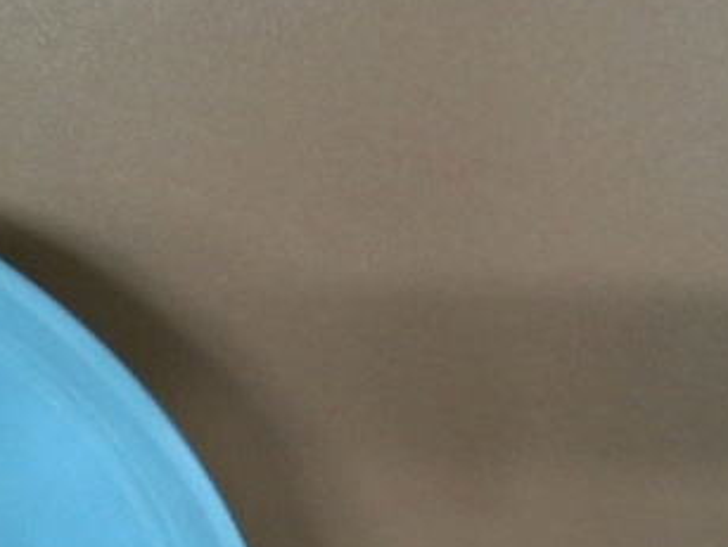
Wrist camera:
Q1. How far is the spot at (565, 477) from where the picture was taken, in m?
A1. 0.160 metres

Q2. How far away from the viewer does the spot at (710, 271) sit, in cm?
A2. 15.5 centimetres

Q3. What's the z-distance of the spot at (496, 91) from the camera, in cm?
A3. 15.2 centimetres

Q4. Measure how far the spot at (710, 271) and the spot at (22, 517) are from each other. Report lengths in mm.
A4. 126 millimetres

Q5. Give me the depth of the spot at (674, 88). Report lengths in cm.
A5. 15.1 centimetres

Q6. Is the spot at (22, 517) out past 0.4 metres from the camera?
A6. no

